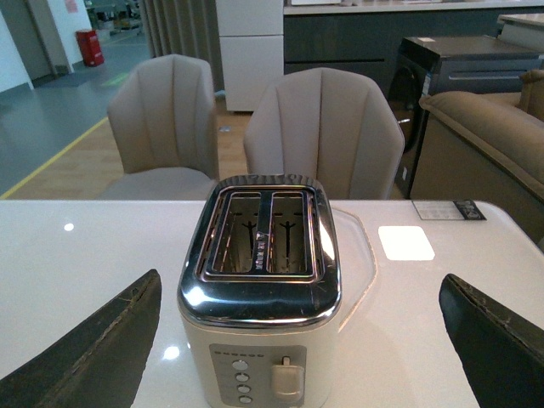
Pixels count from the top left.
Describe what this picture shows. A two-slot toaster with a shiny metal top stands on a white table between two dark gripper fingers, with padded chairs and a kitchen area behind it.
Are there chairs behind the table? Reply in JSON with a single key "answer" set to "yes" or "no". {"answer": "yes"}
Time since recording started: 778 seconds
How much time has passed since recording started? 778 seconds
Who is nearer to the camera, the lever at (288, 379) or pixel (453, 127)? lever at (288, 379)
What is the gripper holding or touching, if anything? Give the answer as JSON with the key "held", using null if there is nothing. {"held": null}
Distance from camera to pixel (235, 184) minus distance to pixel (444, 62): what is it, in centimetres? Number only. -127.4
